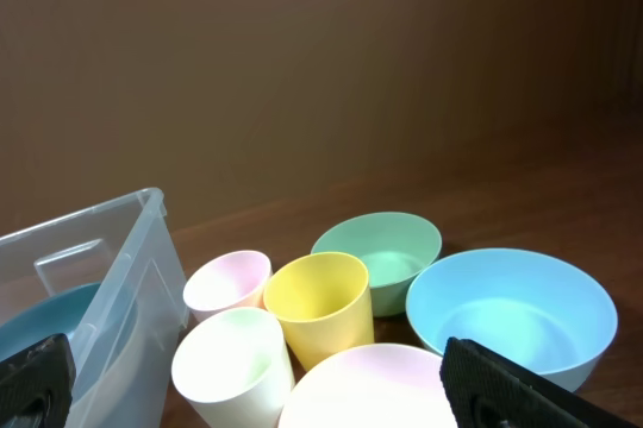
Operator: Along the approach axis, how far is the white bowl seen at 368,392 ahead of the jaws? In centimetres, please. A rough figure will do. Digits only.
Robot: 11
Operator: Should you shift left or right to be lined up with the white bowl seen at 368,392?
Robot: right
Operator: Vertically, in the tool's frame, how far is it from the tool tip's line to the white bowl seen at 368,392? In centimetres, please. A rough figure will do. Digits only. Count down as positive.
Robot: +14
